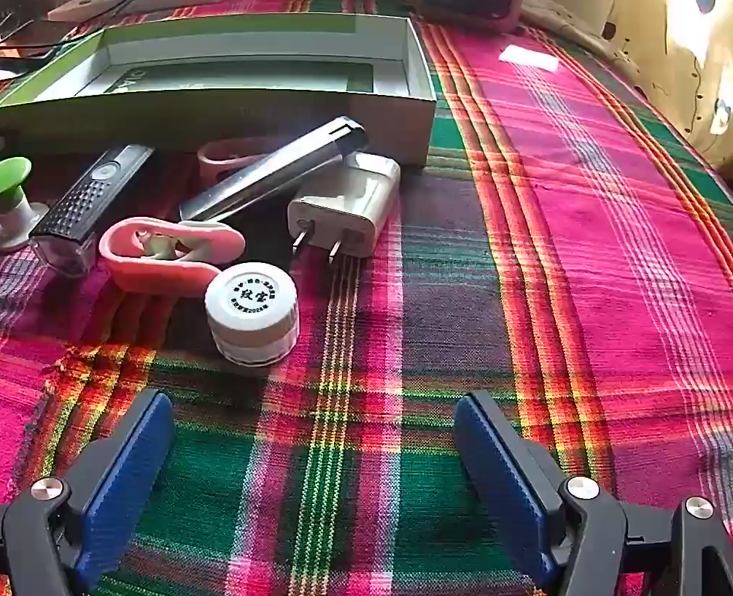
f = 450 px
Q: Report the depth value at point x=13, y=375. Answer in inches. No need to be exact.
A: approximately 5 inches
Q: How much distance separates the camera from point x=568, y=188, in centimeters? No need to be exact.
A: approximately 21 centimeters
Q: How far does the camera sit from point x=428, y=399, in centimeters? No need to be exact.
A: approximately 13 centimeters
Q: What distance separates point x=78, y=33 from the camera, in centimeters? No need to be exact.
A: approximately 38 centimeters
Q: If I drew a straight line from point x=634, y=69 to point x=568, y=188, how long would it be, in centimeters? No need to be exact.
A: approximately 39 centimeters
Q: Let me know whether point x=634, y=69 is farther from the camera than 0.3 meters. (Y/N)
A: Y
